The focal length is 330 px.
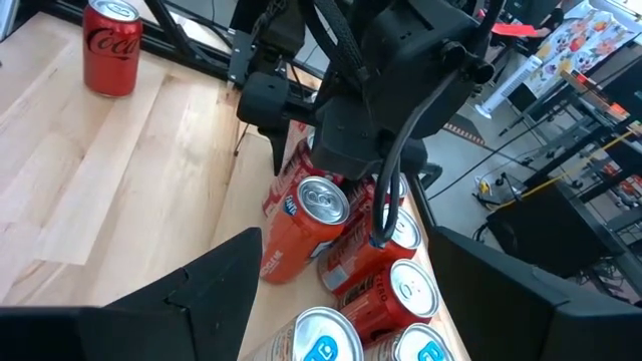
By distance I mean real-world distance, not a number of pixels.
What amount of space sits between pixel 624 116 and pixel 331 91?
301.5 cm

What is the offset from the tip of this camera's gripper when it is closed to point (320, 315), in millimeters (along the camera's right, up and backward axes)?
(-9, -68, -102)

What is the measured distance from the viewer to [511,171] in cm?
345.8

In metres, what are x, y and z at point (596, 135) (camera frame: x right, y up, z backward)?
(2.206, 0.375, -2.547)

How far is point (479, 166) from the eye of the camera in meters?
3.161

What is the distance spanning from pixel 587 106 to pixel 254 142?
10.120 ft

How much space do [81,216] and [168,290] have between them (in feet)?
1.187

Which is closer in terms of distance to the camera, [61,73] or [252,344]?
[252,344]

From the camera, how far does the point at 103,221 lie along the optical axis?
1.163 ft

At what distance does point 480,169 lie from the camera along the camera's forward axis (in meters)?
3.138

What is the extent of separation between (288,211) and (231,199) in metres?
0.140

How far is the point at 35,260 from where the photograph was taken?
302 mm

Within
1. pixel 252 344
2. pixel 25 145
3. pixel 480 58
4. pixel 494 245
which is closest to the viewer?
pixel 480 58

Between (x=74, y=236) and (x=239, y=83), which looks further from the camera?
(x=239, y=83)

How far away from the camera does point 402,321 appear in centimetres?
27.3

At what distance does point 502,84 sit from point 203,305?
191.74 inches

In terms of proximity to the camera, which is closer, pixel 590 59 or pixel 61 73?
pixel 61 73

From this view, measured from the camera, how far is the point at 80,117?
0.423 metres

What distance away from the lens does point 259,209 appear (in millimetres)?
415

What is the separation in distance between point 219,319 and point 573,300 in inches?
2.79

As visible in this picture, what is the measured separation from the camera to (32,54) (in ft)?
1.479

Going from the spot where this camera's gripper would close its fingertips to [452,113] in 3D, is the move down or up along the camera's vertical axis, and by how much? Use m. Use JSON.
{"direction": "up", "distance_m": 0.064}

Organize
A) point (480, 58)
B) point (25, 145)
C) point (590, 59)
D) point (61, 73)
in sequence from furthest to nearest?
point (590, 59) > point (61, 73) > point (25, 145) > point (480, 58)

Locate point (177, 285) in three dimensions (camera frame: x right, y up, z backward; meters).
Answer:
(-0.029, -0.021, -0.066)

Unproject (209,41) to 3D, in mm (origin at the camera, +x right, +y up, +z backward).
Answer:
(-233, 301, -686)

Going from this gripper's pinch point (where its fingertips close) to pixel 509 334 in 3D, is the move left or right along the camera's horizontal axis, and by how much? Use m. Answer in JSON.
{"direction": "right", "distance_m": 0.030}

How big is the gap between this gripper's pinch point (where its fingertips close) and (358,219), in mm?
270
